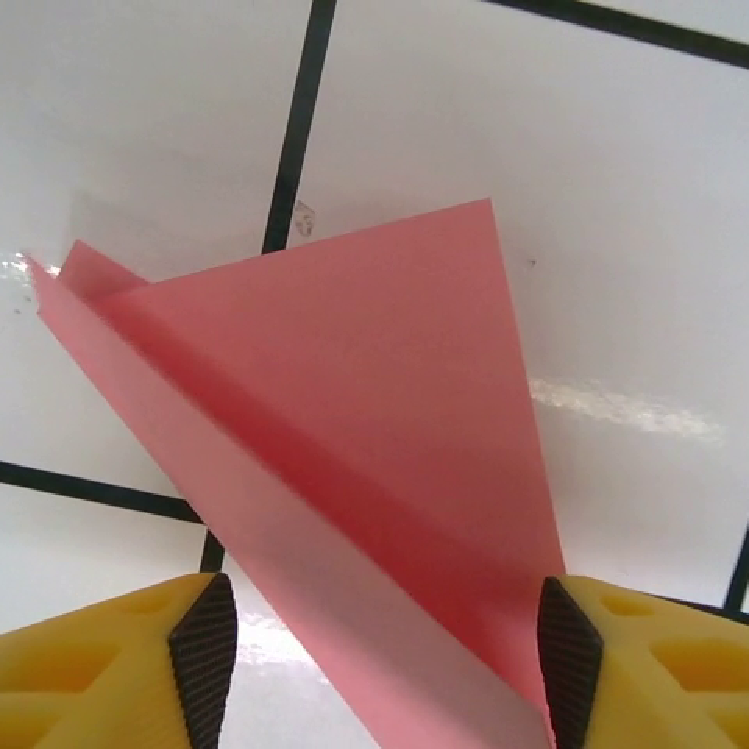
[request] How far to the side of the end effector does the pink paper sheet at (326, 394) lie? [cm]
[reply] 1.1 cm to the left
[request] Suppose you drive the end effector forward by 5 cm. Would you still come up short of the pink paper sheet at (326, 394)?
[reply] no
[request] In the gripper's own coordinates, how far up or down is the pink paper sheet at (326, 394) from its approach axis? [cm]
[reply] 2.1 cm up
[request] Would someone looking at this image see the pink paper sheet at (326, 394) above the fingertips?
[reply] yes
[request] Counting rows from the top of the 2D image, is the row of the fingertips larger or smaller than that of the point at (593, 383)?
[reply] larger
